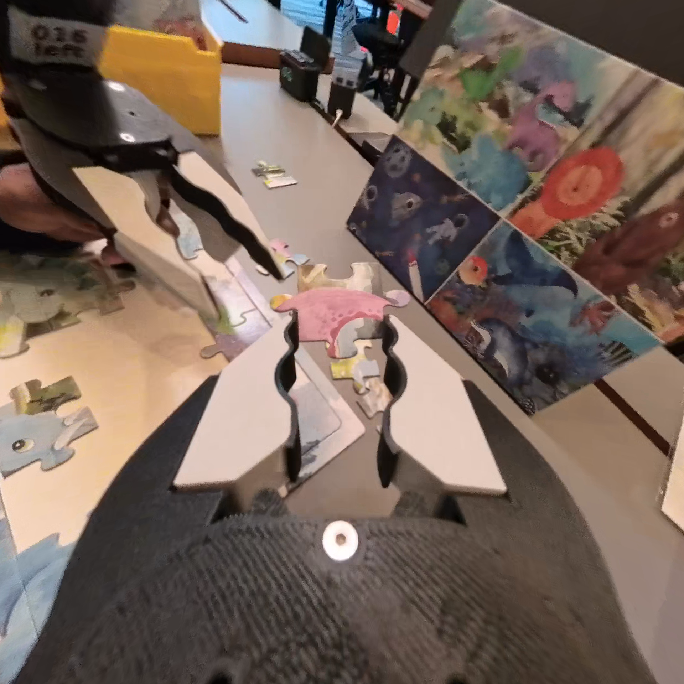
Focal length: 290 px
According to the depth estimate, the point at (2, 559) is 0.147 m from the camera.
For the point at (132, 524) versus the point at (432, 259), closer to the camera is the point at (132, 524).
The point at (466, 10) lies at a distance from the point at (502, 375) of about 0.320 m.
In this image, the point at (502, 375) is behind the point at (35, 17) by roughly 0.151 m.
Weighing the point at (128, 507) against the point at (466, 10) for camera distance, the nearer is the point at (128, 507).
